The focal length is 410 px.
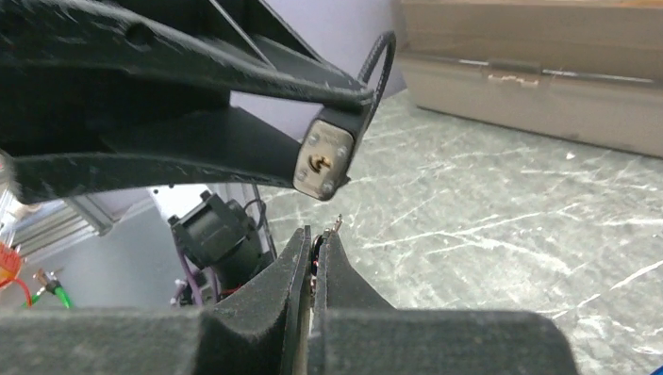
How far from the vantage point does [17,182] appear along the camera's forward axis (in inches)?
5.64

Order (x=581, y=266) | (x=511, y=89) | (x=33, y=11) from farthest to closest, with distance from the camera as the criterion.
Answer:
(x=511, y=89) → (x=581, y=266) → (x=33, y=11)

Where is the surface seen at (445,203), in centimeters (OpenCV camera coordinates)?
(16.1, 2.2, 57.7)

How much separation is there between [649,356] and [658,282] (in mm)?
84

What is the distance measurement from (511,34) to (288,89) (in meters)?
0.492

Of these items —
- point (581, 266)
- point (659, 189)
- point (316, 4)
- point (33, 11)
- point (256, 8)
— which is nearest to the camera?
point (33, 11)

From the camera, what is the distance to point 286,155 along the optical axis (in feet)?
0.576

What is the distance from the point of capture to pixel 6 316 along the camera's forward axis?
33 millimetres

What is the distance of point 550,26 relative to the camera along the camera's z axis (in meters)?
0.495

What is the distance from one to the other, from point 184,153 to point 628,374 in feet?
1.425

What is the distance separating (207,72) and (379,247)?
45.0cm

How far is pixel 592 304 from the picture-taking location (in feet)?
1.387

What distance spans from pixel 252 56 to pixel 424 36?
0.541 m

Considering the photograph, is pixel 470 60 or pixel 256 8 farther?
pixel 470 60

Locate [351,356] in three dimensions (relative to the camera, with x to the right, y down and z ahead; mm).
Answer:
(1, 13, 31)

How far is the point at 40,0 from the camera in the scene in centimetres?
11.7

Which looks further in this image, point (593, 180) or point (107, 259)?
point (107, 259)

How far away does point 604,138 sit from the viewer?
543 mm

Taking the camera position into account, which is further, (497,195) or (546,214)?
(497,195)

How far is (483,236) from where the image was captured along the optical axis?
1.707 ft

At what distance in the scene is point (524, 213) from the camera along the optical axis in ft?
1.724

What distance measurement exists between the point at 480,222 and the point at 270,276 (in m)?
0.486

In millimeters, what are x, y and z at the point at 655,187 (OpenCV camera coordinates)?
(396, 1, 492)
